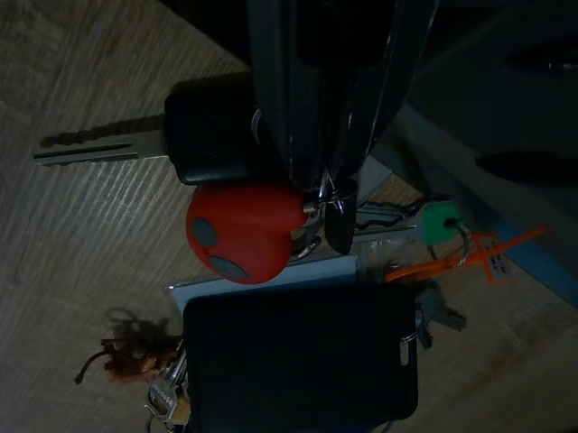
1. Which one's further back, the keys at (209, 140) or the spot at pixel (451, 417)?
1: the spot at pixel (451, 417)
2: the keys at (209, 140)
1
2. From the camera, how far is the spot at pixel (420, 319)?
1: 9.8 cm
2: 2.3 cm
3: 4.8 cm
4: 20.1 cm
4
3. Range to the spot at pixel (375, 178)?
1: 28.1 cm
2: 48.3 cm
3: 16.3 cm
3
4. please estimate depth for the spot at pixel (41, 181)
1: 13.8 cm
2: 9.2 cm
1
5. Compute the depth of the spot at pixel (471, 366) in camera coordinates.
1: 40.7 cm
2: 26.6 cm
2
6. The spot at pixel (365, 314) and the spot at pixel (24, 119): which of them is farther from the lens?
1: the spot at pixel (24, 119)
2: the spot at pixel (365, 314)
2
